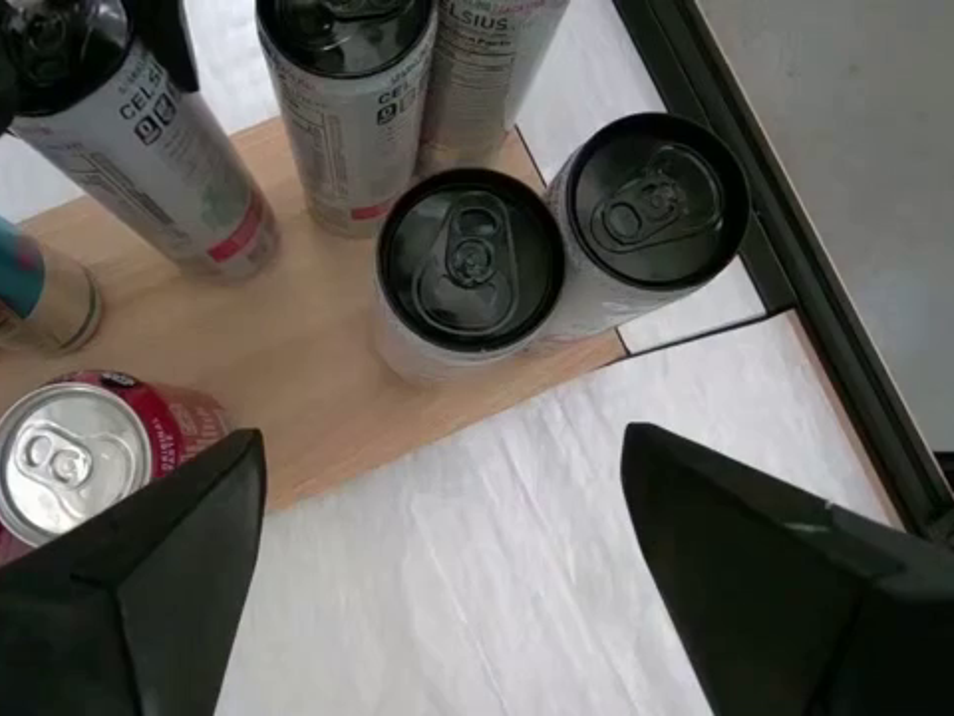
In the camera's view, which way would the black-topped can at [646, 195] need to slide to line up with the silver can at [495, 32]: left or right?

left

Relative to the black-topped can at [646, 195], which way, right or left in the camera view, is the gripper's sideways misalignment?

left

